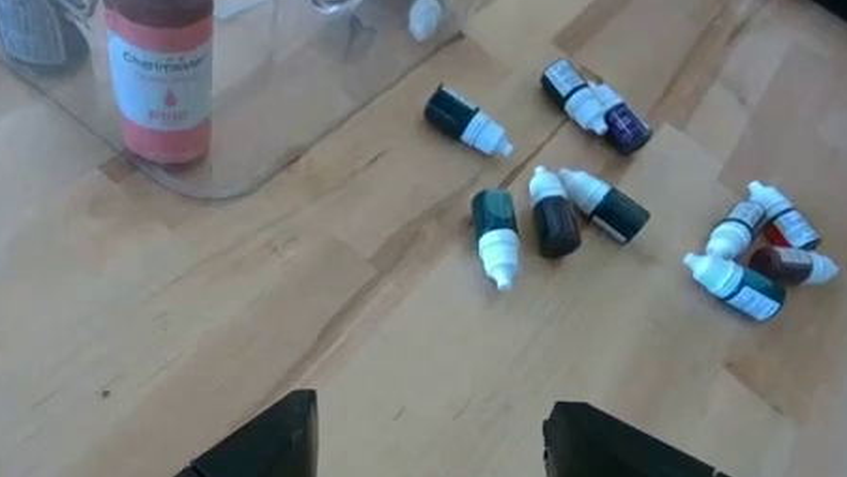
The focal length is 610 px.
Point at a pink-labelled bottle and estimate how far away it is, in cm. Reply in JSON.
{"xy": [158, 14], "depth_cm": 19.7}
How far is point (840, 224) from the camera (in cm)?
36.0
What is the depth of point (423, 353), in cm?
24.4
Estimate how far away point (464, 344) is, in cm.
25.1
